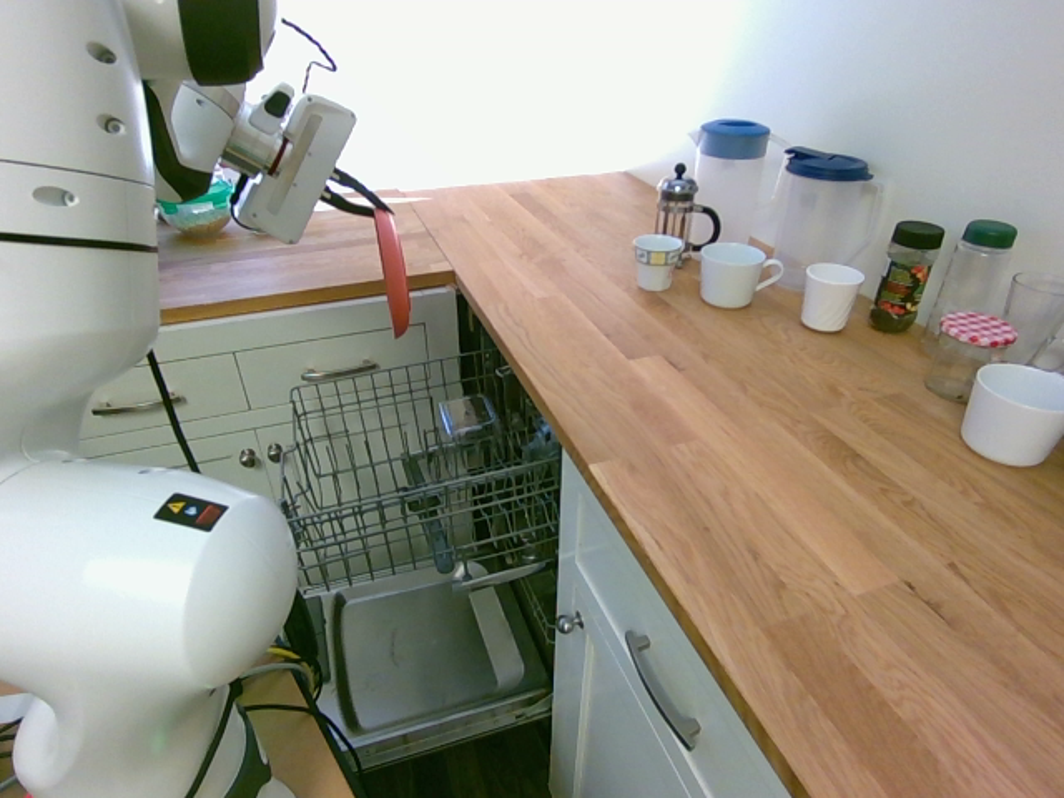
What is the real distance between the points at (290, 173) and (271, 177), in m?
0.024
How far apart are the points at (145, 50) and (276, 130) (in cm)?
48.1
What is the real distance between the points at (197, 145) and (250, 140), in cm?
11.5
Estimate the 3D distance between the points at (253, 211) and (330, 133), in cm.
14.5
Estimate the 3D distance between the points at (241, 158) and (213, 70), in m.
0.470
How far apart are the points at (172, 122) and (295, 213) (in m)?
0.212
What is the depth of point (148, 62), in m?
0.366
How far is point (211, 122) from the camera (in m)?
0.696
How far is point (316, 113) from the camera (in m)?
0.828
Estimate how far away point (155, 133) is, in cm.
58.9
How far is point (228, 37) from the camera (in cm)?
36.1
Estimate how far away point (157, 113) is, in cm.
57.3
